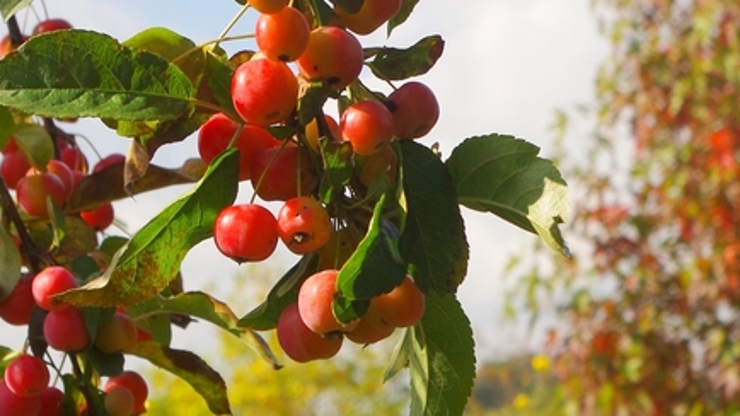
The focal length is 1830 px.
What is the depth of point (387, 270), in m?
0.60
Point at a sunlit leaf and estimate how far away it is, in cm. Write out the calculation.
Position in the image: (164, 241)
Edges: (75, 304), (237, 169)
Apparent span = √((237 - 75)² + (304 - 169)²) = 211 px
Real span ≈ 7.3 cm
Depth = focal length · real span / apparent span = 1830 · 7.3 / 211 = 63.3 cm
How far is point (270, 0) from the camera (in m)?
0.63
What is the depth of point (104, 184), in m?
0.76
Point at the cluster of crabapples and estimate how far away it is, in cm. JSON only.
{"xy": [300, 157], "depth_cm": 64.3}
